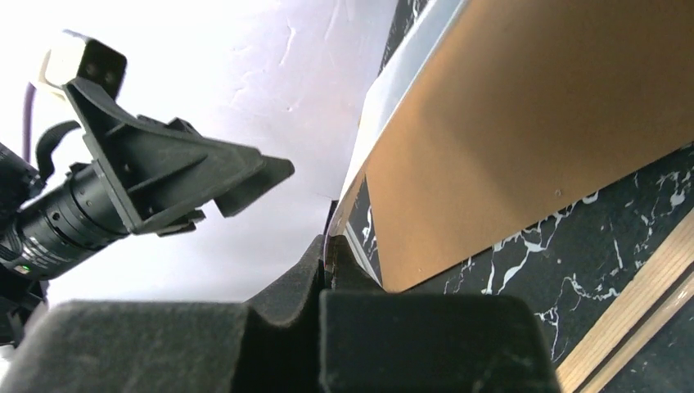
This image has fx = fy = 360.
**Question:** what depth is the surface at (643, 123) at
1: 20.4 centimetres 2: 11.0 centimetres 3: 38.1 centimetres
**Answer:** 1

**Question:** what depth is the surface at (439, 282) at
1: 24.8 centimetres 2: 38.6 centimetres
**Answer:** 2

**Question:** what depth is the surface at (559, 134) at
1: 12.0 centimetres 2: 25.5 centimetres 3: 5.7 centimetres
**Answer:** 2

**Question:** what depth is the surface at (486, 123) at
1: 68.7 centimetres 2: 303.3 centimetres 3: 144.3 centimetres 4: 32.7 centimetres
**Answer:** 4

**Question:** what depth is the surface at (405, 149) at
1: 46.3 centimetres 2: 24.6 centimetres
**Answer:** 1

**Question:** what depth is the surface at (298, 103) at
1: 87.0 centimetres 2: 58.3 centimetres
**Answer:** 2

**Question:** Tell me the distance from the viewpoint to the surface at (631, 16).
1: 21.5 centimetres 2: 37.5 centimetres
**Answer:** 1

